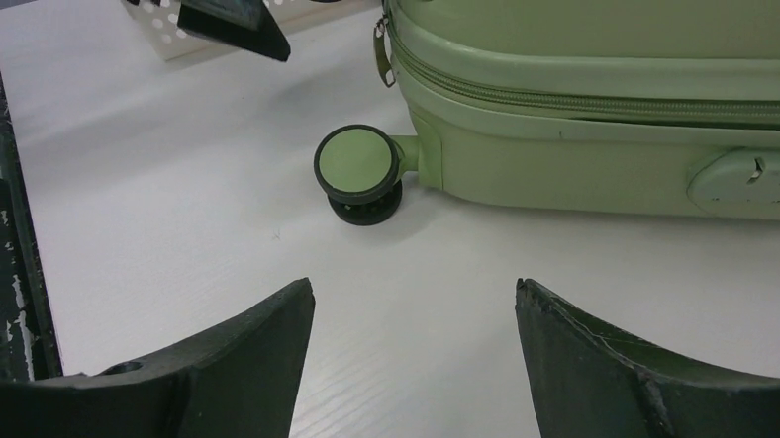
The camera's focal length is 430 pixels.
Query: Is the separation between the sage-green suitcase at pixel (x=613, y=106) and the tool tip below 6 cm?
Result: no
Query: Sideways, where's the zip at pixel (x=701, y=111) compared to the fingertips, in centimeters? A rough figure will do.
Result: right 13 cm
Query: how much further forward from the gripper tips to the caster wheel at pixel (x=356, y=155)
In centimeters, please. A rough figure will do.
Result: 13 cm
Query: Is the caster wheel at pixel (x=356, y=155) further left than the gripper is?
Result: yes
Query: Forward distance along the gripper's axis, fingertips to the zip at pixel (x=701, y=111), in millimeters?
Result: 89 mm
